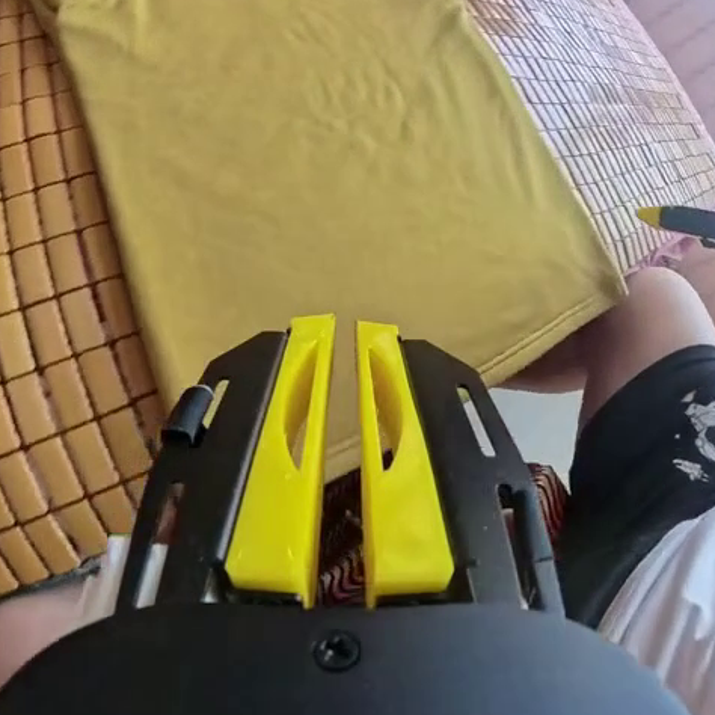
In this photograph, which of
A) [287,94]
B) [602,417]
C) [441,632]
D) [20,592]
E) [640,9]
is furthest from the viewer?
[640,9]

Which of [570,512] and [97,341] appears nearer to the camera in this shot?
[97,341]

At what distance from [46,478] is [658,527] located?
52.2cm

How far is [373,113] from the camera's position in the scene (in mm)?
389

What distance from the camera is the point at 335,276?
1.127ft

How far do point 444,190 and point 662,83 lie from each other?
1016mm

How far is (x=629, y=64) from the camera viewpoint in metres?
0.743

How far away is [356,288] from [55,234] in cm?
24.8

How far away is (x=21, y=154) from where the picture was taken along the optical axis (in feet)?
0.847

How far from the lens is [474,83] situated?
458mm

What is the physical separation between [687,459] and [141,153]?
0.604m

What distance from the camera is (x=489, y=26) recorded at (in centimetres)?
52.9

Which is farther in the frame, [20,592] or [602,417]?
[602,417]

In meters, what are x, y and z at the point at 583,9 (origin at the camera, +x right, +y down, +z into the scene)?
(0.549, -0.818, 0.716)

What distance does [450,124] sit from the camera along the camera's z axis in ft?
1.400

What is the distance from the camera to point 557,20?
25.17 inches

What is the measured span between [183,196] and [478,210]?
29.1 cm

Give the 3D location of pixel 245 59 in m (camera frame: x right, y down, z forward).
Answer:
(-0.111, -0.289, 0.344)

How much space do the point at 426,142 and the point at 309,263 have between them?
7.87 inches

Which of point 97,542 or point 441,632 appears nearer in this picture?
point 441,632

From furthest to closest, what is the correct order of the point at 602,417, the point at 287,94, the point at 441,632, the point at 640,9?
the point at 640,9, the point at 602,417, the point at 287,94, the point at 441,632

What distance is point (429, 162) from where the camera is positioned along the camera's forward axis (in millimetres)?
404

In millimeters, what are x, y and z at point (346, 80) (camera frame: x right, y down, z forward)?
(-12, -287, 385)
